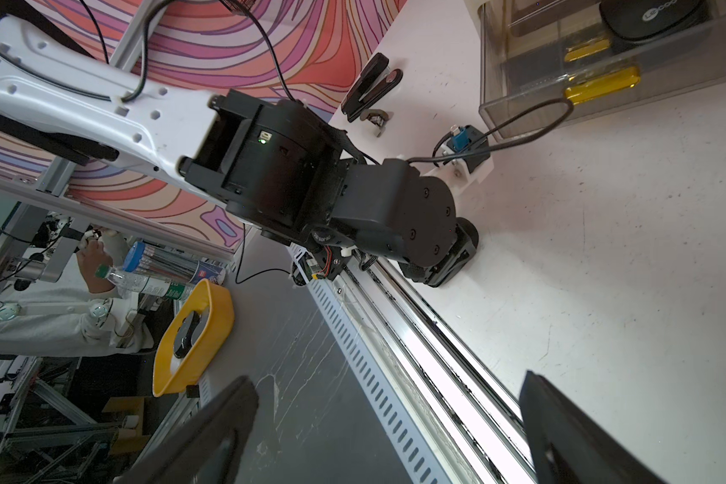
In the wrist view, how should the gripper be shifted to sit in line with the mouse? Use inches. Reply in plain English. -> The alignment correction needed for the mouse in the gripper's own frame is 8.6 inches right and 5.4 inches up.
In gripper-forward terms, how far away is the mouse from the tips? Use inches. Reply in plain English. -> The along-axis distance from the fingertips to the mouse works out to 9.2 inches.
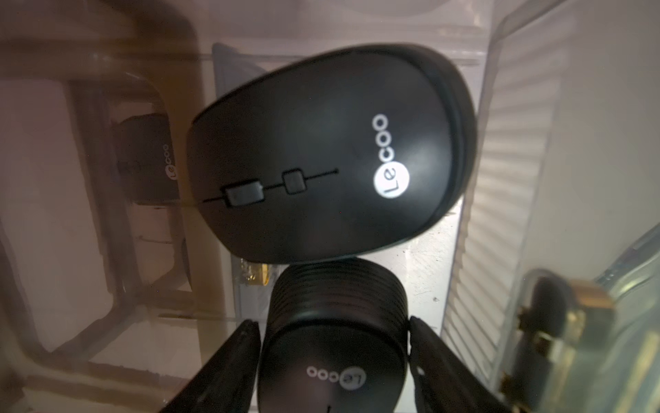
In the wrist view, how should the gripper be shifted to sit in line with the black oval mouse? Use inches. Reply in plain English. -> The alignment correction needed for the black oval mouse in the gripper's own frame is 0.0 inches right and 2.7 inches up.
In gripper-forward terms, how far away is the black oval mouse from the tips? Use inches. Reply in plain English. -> The along-axis distance from the fingertips to the black oval mouse works out to 0.2 inches.
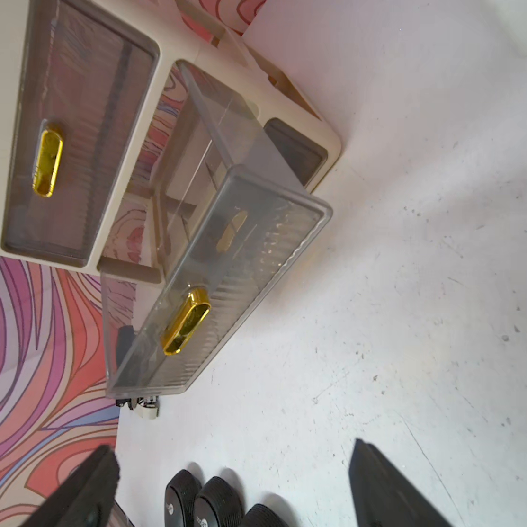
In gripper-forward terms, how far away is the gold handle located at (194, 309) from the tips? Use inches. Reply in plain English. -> The along-axis distance from the fingertips to the gold handle located at (194, 309) works out to 3.9 inches.
